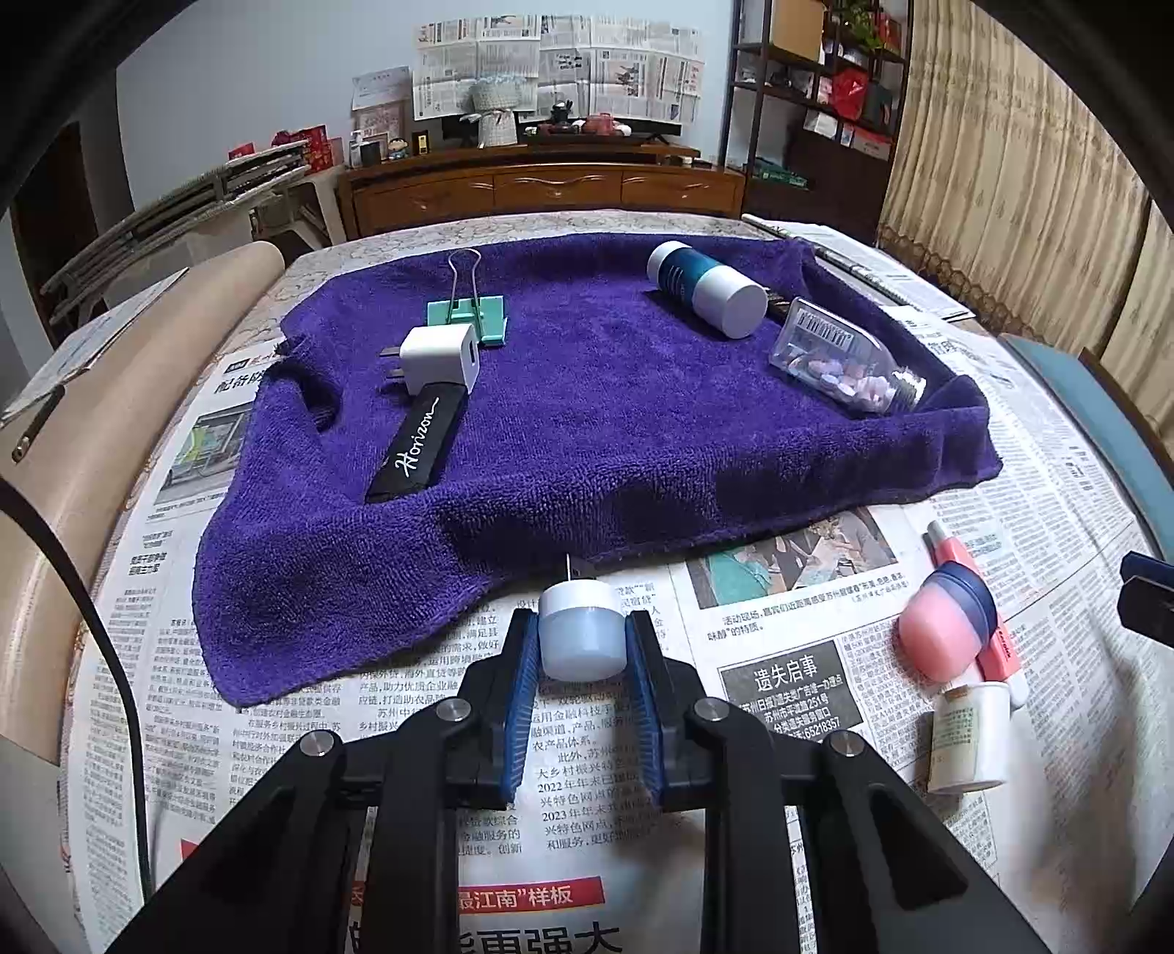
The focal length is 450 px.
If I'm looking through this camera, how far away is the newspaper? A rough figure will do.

Roughly 0.12 metres

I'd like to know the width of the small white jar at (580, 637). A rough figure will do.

Roughly 0.02 metres

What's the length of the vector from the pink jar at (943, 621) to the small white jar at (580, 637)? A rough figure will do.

Roughly 0.12 metres

